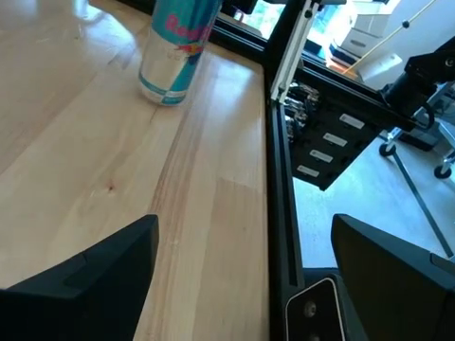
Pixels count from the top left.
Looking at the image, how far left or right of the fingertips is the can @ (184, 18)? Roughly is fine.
3 cm to the left, more or less.

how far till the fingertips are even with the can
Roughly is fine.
18 cm forward.

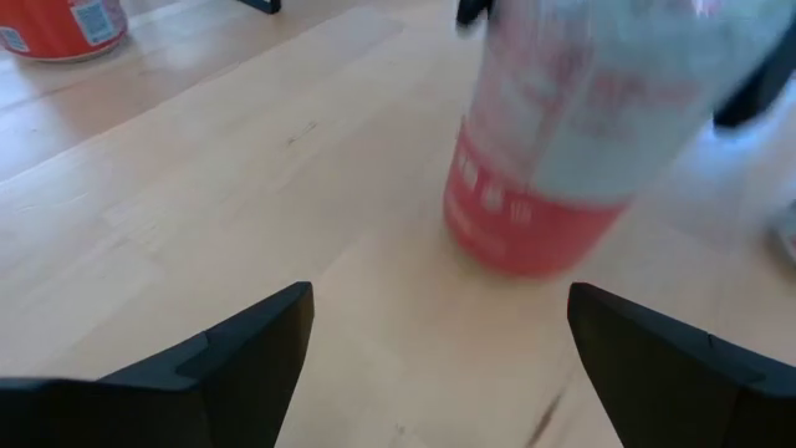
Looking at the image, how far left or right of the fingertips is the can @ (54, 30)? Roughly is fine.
19 cm to the left, more or less.

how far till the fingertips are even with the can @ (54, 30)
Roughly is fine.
13 cm forward.

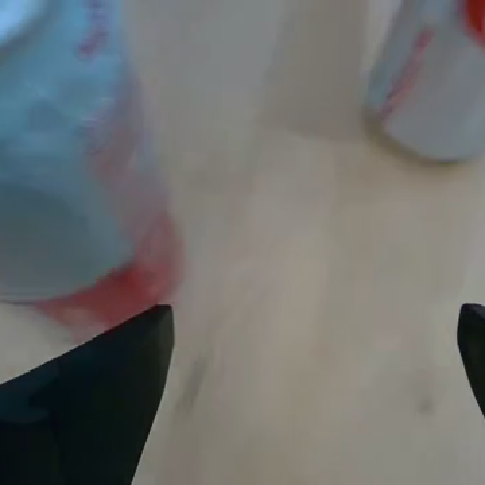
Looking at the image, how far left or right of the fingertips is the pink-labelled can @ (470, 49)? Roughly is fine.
6 cm to the right, more or less.

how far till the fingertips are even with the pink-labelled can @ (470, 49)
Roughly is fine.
7 cm forward.

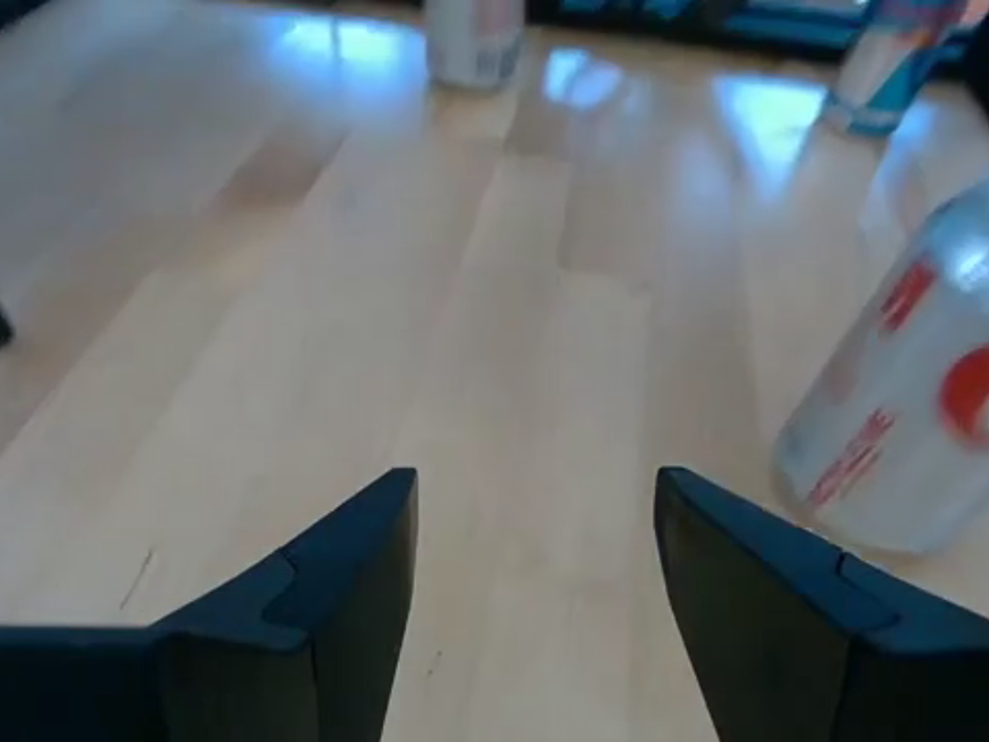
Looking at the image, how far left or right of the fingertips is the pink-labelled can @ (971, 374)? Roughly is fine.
12 cm to the right, more or less.

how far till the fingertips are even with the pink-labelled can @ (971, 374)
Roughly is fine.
7 cm forward.

